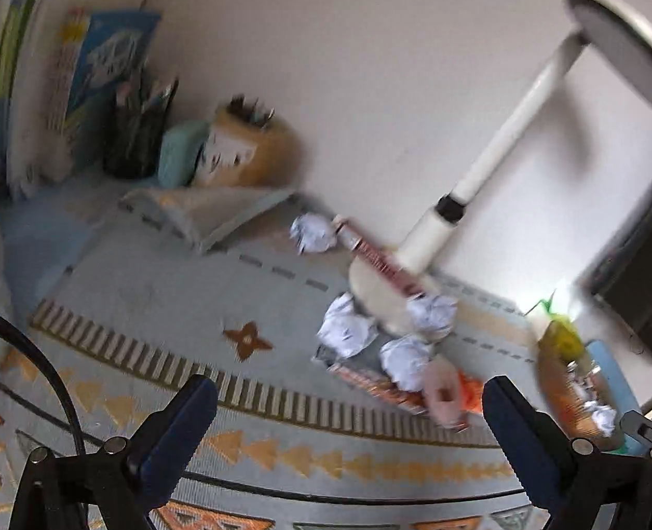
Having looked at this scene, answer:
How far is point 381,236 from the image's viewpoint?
1.606 feet

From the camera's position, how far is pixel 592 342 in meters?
0.602

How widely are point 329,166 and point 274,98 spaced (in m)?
0.121

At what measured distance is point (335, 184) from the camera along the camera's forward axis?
0.440 m

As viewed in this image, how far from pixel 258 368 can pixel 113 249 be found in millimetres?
182

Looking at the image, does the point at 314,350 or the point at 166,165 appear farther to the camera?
the point at 166,165

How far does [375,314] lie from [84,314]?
0.958 ft

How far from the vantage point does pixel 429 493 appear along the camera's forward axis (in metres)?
0.213

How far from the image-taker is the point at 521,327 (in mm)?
531

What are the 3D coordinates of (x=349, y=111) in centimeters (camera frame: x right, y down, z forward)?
(2.8, -19.8, 37.7)

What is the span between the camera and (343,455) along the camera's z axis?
21.7 centimetres

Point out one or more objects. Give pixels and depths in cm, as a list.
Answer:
- white desk lamp (495,162): 32.2 cm
- patterned cloth (257,458): 18.9 cm
- pen cup (135,141): 32.2 cm
- wicker basket (558,380): 33.4 cm
- face-printed holder (246,147): 32.1 cm
- orange snack packet (472,390): 30.0 cm

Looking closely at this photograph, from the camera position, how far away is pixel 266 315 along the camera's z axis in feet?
0.967

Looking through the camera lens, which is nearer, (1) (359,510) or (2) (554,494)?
(2) (554,494)

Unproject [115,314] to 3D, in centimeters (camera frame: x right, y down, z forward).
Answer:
(-17.2, 3.7, 21.7)

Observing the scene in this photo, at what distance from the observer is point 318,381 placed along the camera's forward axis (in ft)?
0.864

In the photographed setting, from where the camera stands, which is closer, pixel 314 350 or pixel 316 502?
pixel 316 502

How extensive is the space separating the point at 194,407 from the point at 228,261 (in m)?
0.252
